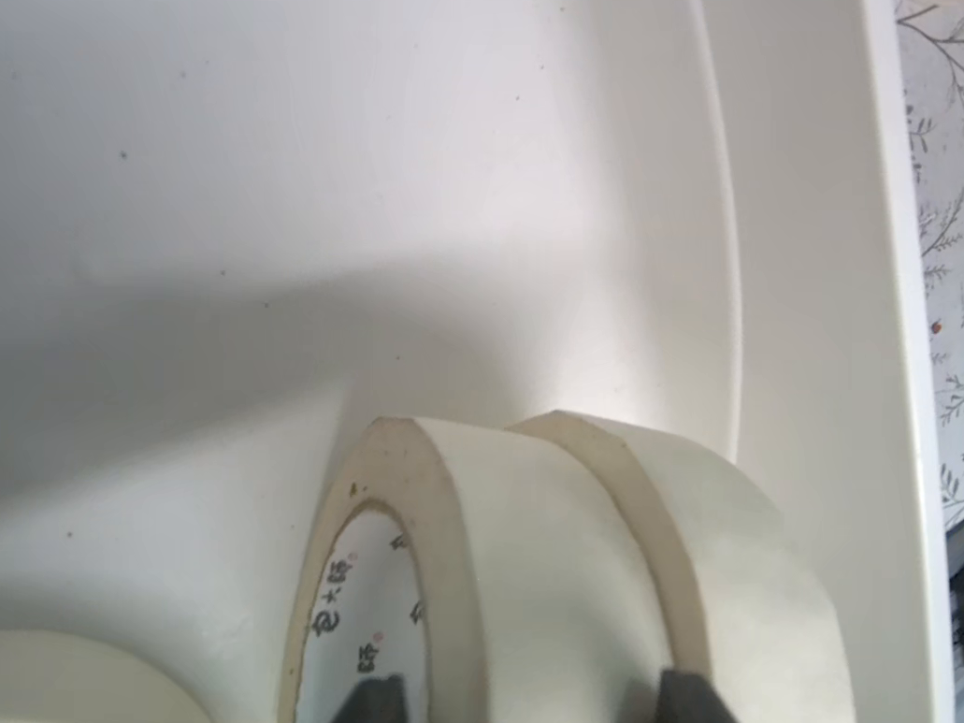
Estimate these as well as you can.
I need the gripper to get away from the on-edge roll near (495, 600). In the image, should it go down or up? -> down
Which way must the shallow cream-white plastic storage tub near (170, 132) move to reach the on-edge roll near (495, 600), left or right? -> right
To reach the on-edge roll near (495, 600), which is stationary, would the shallow cream-white plastic storage tub near (170, 132) move closer to the camera or farther from the camera? -> closer
